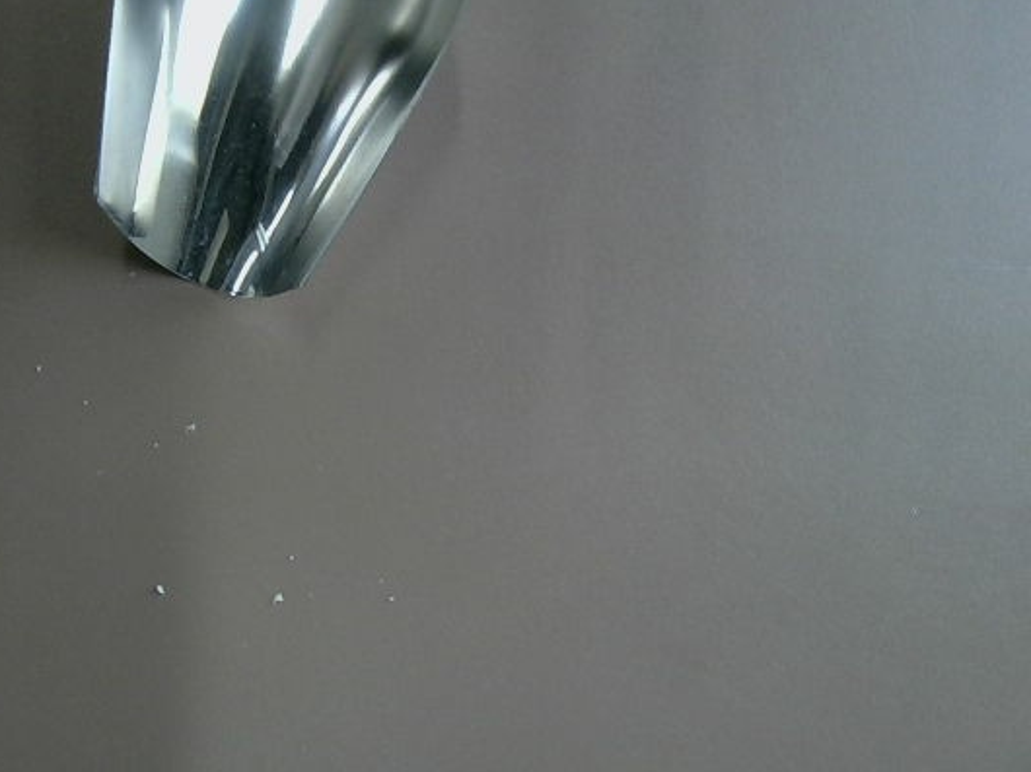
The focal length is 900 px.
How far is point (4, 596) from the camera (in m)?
0.298
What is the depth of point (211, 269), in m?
0.284
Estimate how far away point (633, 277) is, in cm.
30.1
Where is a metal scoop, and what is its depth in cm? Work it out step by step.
Position in the image: (267, 74)
Opposite edges: (105, 97), (400, 126)
Size in pixels = √((400 - 105)² + (126 - 97)²) = 296 px
Actual size ≈ 8.8 cm
Depth = focal length × actual size / size in pixels = 900 × 8.8 / 296 = 26.8 cm
